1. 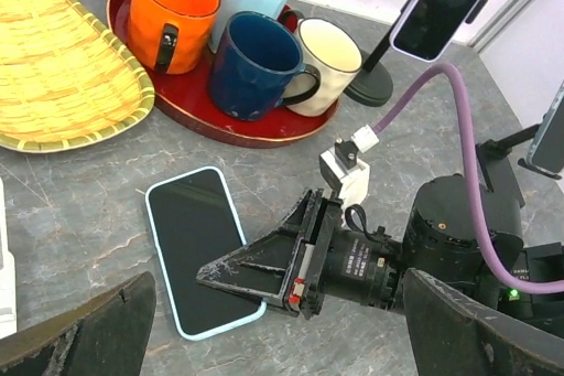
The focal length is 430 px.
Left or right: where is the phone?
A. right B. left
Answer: B
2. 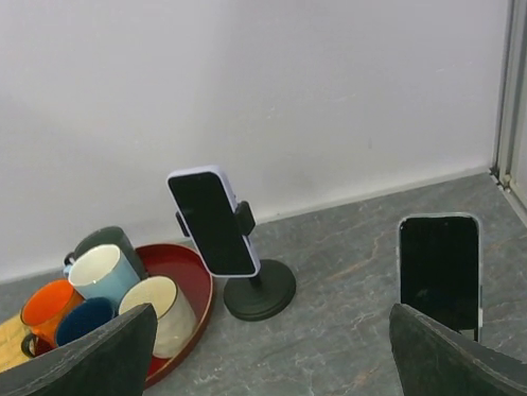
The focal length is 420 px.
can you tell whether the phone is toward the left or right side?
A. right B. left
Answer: A
